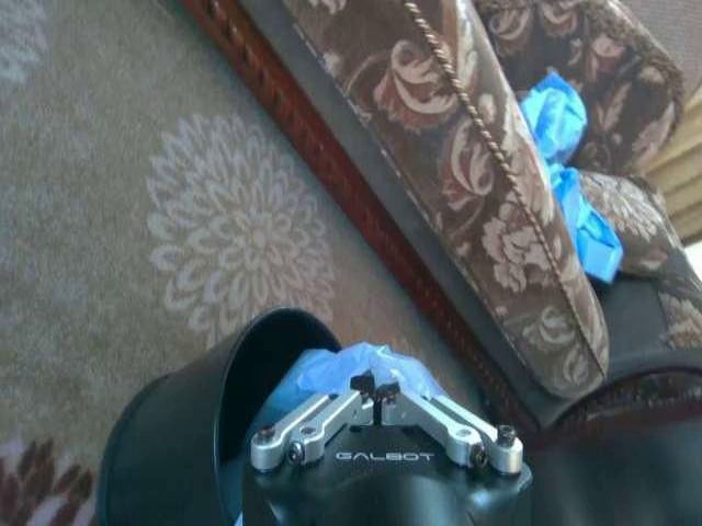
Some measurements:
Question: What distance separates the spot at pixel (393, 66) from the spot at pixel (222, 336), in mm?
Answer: 455 mm

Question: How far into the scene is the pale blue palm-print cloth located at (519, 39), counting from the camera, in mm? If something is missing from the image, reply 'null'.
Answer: null

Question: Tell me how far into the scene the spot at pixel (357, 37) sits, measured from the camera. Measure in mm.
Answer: 573 mm

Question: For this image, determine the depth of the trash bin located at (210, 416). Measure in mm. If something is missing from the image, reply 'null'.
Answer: 318 mm

